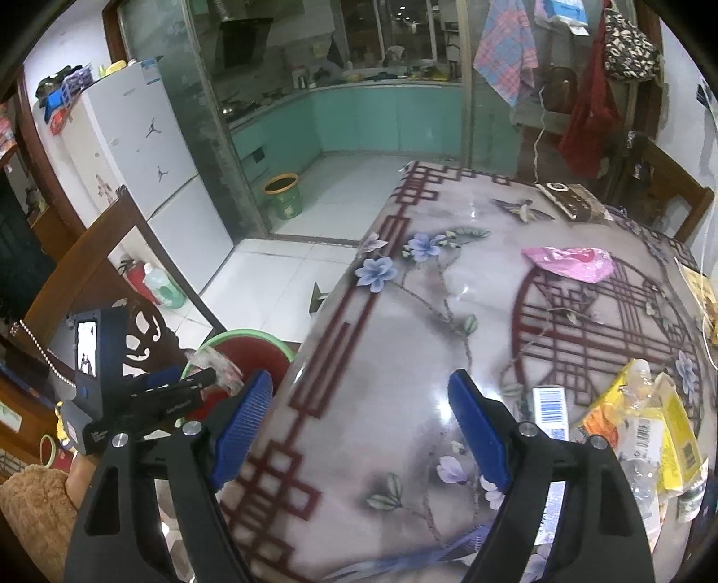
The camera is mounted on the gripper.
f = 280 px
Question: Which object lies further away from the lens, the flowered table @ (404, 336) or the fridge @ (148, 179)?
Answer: The fridge

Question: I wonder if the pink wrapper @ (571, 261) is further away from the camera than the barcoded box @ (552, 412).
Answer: Yep

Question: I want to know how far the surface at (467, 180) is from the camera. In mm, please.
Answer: About 536 mm

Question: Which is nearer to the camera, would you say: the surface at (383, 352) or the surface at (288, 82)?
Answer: The surface at (383, 352)

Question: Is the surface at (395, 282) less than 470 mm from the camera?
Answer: Yep

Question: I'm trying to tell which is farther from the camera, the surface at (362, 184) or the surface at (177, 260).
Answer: The surface at (362, 184)

